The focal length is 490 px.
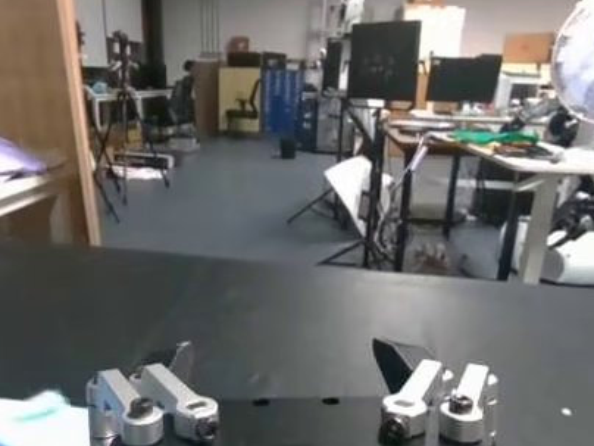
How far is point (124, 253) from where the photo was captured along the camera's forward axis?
64.6cm

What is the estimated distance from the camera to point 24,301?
50.7cm

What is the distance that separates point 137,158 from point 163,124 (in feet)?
3.755

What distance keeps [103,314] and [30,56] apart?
123.5cm

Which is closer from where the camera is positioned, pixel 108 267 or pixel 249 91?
pixel 108 267

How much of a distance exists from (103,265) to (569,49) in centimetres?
135.4

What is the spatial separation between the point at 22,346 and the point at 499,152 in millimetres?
1483

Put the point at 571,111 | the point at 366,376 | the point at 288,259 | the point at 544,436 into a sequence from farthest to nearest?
the point at 288,259 > the point at 571,111 > the point at 366,376 > the point at 544,436

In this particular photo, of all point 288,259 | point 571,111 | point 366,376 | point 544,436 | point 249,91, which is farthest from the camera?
point 249,91

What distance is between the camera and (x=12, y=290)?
0.529m

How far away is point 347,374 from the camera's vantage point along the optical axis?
41.1cm

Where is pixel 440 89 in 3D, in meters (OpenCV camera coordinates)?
(1.066, -1.000, 3.743)

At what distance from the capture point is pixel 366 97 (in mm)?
2172

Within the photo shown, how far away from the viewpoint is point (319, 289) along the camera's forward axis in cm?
56.6

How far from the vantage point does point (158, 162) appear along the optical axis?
4.865 metres

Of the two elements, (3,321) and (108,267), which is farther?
(108,267)

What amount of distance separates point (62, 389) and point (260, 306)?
21.5 centimetres

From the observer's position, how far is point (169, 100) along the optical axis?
5.841 meters

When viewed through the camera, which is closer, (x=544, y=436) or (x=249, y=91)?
(x=544, y=436)

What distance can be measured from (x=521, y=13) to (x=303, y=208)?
4946 millimetres

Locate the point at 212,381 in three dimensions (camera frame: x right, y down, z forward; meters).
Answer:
(-0.070, 0.131, 0.393)

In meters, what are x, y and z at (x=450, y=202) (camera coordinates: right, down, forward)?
(1.038, -0.138, 3.389)

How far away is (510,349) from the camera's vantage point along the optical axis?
460 mm
